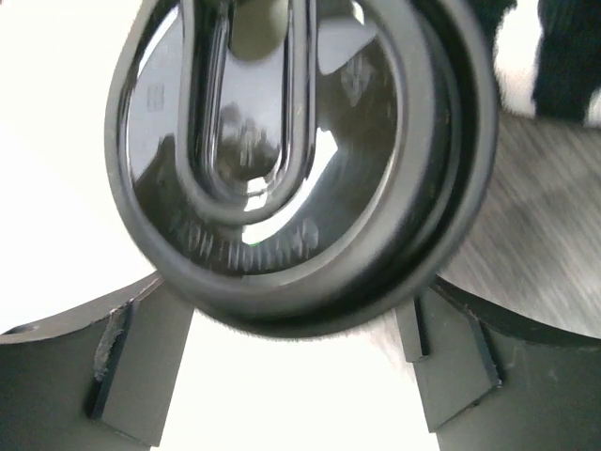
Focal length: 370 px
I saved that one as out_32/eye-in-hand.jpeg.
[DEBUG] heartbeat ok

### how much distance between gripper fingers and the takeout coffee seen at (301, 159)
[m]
0.087 metres

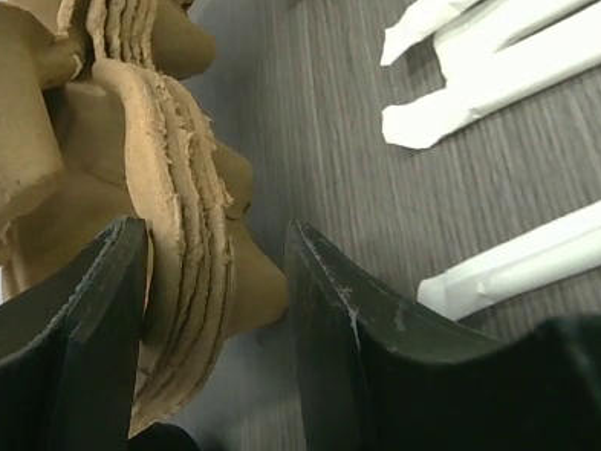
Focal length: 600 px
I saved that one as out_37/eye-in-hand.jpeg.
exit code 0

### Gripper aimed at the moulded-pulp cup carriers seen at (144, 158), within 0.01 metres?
No

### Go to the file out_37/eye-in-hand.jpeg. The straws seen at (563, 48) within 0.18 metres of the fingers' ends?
Yes

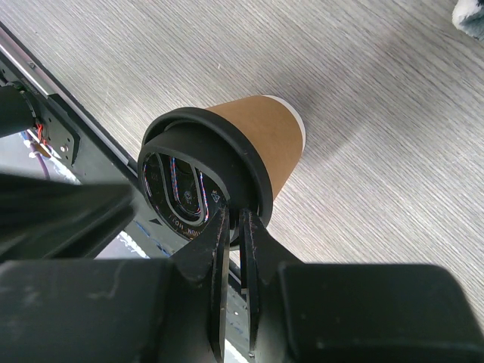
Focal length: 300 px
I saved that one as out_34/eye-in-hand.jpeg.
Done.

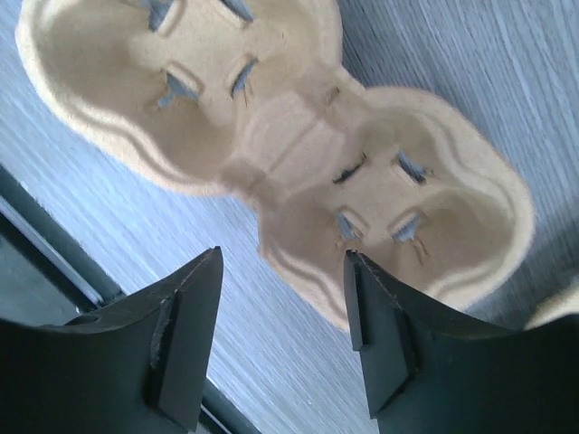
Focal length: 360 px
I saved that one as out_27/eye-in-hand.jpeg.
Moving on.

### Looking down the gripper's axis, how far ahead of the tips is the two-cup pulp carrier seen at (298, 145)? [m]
0.032 metres

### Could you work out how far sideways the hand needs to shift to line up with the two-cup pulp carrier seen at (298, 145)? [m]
0.006 metres to the right

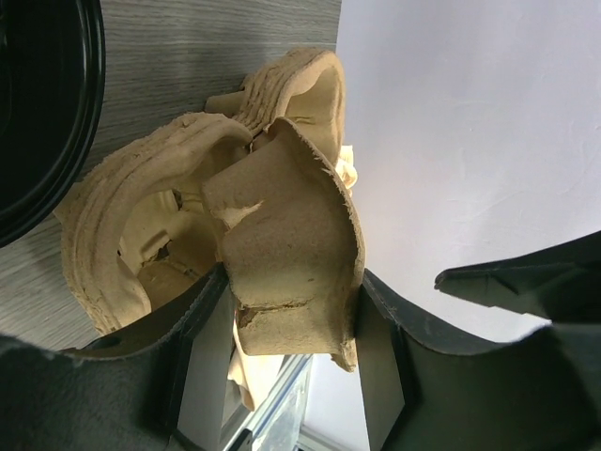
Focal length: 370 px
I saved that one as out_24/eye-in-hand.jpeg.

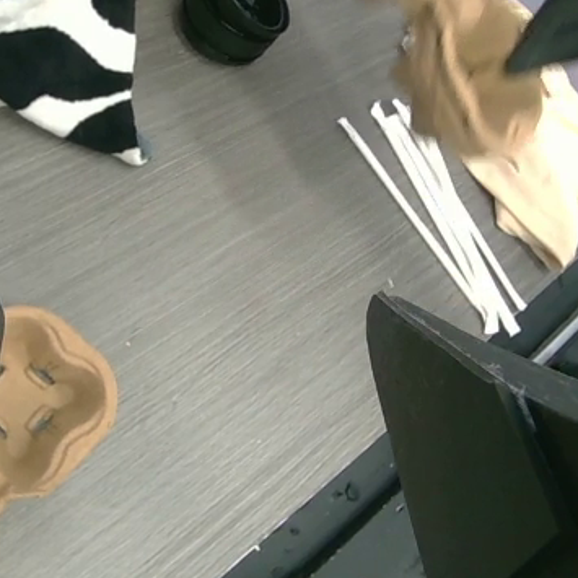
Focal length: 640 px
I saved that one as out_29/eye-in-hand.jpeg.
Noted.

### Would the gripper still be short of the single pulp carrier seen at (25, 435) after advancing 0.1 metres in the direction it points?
No

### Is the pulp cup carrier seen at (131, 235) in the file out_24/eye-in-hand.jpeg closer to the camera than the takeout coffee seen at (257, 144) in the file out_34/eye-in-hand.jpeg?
No

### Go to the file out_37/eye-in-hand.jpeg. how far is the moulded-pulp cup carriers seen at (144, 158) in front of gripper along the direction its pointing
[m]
0.011 metres

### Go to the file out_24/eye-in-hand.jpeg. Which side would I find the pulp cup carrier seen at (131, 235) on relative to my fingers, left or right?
Left

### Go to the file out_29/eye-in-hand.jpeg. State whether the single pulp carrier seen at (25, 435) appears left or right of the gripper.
Left

